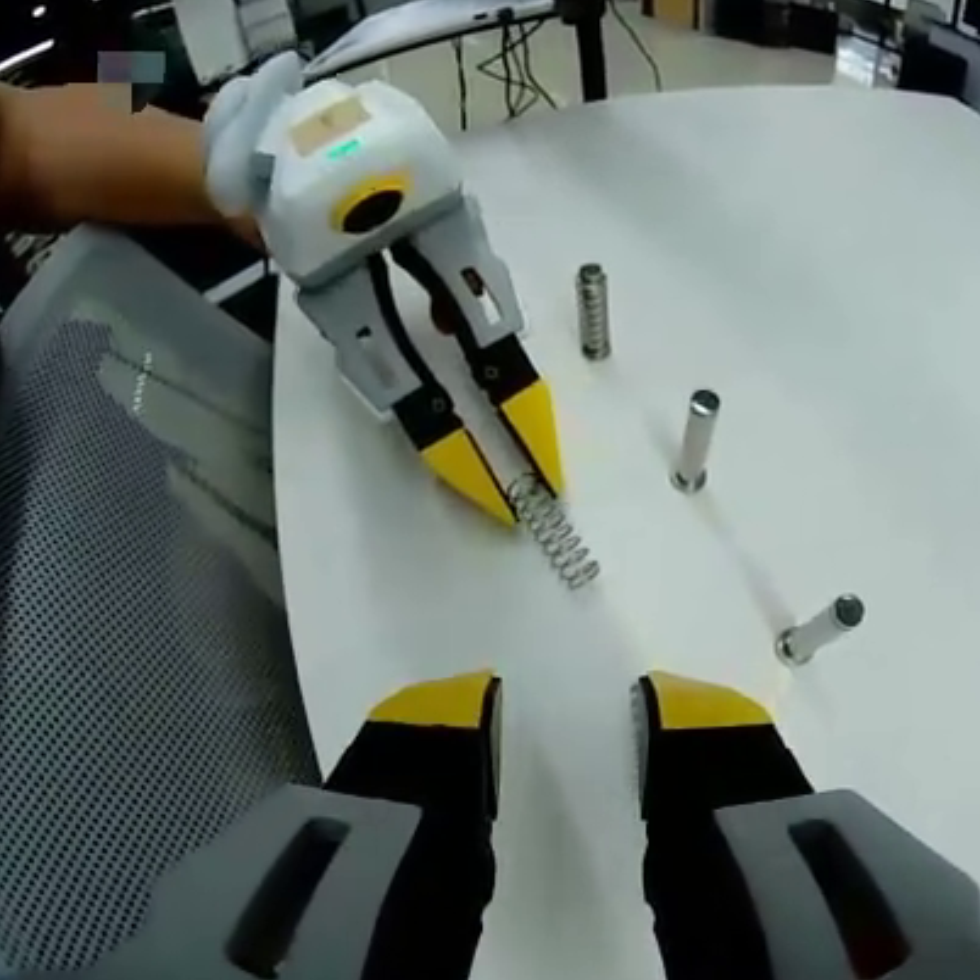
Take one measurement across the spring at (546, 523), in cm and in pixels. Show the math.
Physical span ≈ 5.6 cm
Opposite edges: (517, 481), (587, 581)
Span in the image = √((587 − 517)² + (581 − 481)²) = 122 px
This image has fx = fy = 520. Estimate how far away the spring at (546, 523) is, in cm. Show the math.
Depth = focal length × physical span / span in the image = 520 × 5.6 / 122 = 23.9 cm
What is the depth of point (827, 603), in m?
0.192
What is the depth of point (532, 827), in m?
0.158
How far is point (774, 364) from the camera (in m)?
0.267
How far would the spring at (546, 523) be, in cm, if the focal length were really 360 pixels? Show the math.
Depth = focal length × physical span / span in the image = 360 × 5.6 / 122 = 16.5 cm
